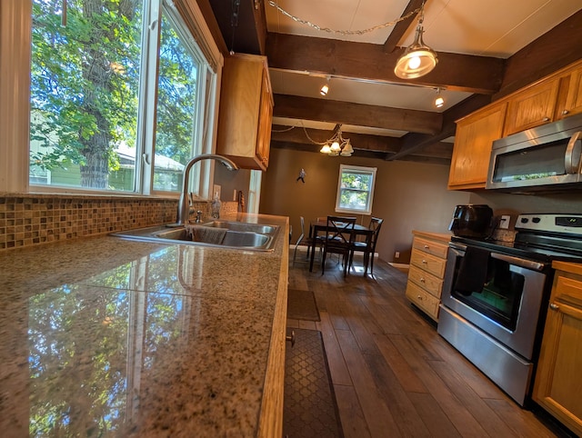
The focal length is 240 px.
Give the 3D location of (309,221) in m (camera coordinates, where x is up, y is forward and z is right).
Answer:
(-0.05, 5.71, 0.44)

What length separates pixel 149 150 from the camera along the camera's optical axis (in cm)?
125

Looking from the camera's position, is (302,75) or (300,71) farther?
(302,75)

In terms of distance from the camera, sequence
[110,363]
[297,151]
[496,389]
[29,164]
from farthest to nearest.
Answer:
[297,151], [496,389], [29,164], [110,363]

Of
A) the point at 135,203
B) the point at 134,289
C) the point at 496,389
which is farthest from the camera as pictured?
the point at 496,389

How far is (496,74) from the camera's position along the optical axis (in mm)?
2244

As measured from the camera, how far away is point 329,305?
106 inches

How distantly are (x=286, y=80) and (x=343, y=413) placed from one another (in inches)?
126

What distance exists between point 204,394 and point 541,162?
246 cm

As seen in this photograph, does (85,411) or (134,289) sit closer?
(85,411)

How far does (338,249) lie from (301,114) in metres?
2.07

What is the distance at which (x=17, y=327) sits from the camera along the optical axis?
31 centimetres

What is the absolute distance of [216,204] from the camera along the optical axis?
6.44 feet

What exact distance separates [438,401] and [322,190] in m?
4.50

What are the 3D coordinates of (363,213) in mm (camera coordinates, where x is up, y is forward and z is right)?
(136, 5609, 1666)

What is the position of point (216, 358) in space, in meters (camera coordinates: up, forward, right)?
(-0.17, 0.29, -0.09)

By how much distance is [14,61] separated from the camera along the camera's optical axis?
1.96 ft

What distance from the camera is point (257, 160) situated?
2166 mm

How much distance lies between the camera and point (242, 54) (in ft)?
6.28

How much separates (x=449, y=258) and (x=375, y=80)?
176 cm

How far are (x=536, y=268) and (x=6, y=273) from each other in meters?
2.20

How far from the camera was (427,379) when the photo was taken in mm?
1608
